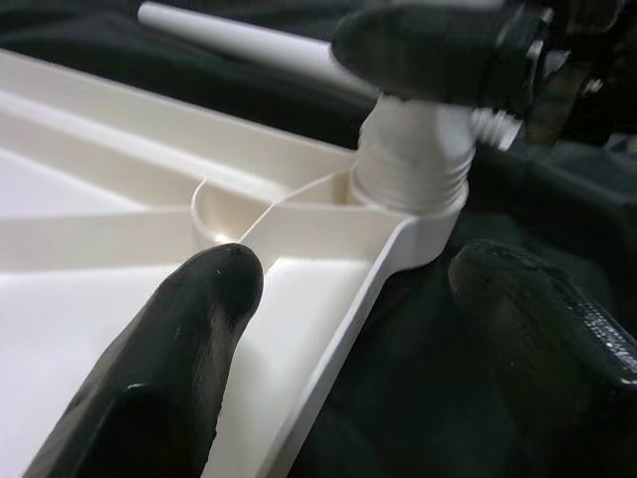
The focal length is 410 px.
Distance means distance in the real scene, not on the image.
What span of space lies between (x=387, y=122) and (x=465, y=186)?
5.2 centimetres

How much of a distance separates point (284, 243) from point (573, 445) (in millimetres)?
139

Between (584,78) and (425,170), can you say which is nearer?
(584,78)

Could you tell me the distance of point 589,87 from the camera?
11.7 centimetres

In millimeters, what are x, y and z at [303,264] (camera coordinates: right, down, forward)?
(-9, 12, 189)

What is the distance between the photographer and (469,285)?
9.2cm

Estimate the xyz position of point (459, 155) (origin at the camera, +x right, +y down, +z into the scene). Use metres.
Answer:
(0.056, -0.033, 0.164)

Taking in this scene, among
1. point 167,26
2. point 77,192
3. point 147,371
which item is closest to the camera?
point 147,371

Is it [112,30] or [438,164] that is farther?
[112,30]

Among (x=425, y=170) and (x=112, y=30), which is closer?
(x=425, y=170)

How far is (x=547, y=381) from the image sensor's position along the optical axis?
0.214 feet

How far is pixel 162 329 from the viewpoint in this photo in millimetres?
61

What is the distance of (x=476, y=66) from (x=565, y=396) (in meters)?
0.094

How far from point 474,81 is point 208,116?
0.141 m

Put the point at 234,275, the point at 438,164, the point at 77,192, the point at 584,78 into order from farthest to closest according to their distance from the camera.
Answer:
the point at 77,192
the point at 438,164
the point at 584,78
the point at 234,275

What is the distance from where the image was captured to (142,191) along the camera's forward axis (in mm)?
228

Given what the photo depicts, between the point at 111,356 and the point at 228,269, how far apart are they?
1.10 inches

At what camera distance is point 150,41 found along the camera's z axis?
29.4cm

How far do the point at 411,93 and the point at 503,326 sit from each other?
0.313 ft

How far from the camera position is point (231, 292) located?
0.263 feet

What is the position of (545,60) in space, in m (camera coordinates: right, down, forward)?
(0.065, -0.051, 0.116)

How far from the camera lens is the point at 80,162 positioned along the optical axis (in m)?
0.236

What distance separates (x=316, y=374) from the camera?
12.5 centimetres
